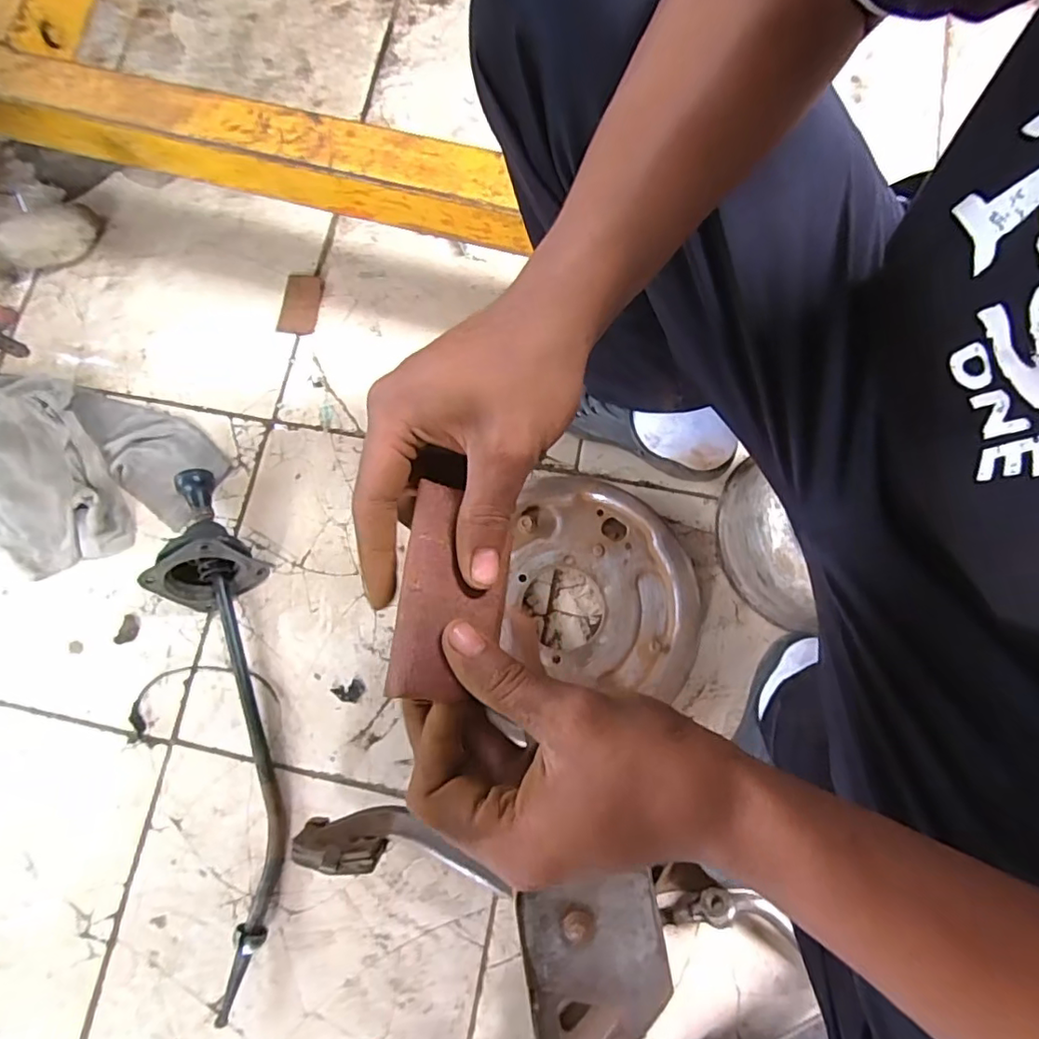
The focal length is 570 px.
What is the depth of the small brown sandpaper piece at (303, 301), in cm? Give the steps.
Opposite edges: (309, 274), (294, 335)
True span ≈ 8.7 cm
Span in pixels = √((309 - 294)² + (335 - 274)²) = 63 px
Distance from the camera = focal length × true span / span in pixels = 570 × 8.7 / 63 = 78.7 cm
